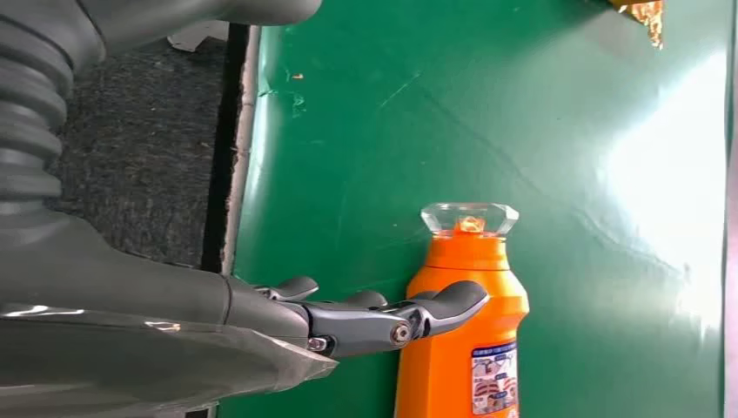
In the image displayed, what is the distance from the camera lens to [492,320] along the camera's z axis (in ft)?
0.581

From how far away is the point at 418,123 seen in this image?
0.224 metres

